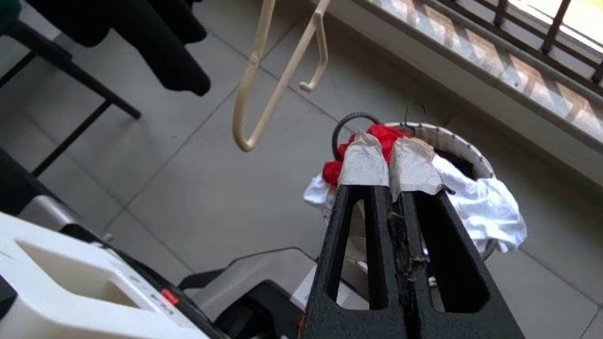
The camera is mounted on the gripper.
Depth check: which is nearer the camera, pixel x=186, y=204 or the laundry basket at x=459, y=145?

Pretty sure it's the laundry basket at x=459, y=145.

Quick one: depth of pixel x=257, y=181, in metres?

Somewhere near 1.523 m.

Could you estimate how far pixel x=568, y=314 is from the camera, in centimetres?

It's about 121.3 cm away.

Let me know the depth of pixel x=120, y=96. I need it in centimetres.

173.6 cm or so.

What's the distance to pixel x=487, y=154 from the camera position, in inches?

54.5 in or so.

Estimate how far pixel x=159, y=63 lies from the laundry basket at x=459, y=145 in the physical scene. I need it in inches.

Somewhere around 24.8 in.

